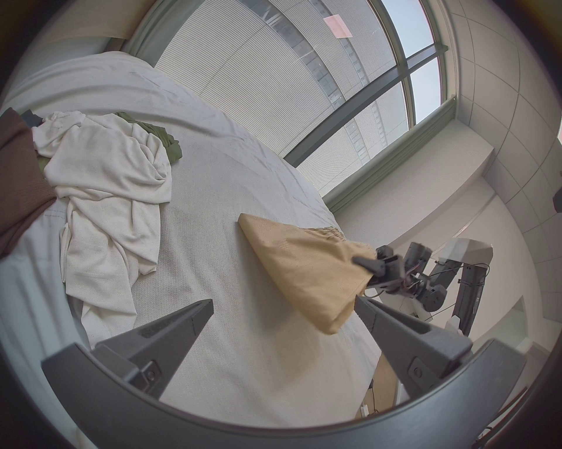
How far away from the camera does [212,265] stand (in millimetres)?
208

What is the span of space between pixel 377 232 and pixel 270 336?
2037 mm

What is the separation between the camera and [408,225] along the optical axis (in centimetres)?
156.9

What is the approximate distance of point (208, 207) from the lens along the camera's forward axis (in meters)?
0.265

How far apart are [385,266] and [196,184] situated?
410 millimetres

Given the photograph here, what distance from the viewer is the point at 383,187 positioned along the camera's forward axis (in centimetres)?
181.7

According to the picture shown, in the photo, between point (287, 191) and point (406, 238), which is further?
point (406, 238)

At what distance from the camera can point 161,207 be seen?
183 millimetres

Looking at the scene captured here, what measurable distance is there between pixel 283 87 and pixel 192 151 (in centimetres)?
107.7

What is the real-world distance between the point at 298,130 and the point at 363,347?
1551 millimetres

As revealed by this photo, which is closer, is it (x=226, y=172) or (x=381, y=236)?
(x=226, y=172)

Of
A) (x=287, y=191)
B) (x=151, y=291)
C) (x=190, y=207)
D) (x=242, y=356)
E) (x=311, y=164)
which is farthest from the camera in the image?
(x=311, y=164)

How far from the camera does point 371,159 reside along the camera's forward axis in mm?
1638

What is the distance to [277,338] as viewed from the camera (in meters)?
0.207

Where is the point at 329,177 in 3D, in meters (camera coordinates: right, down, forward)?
(0.570, -0.561, 1.710)

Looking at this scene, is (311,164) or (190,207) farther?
(311,164)

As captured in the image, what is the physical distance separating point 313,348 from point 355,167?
6.384 feet

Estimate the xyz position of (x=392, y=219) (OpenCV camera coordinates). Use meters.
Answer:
(1.442, -0.067, 1.697)

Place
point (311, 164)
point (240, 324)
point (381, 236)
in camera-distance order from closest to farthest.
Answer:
point (240, 324) → point (311, 164) → point (381, 236)

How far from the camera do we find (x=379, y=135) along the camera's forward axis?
4.608ft

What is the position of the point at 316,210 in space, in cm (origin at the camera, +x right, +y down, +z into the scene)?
(22.7, -9.4, 94.8)

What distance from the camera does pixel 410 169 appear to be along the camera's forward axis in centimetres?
162.2

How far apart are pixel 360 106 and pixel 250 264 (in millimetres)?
1579
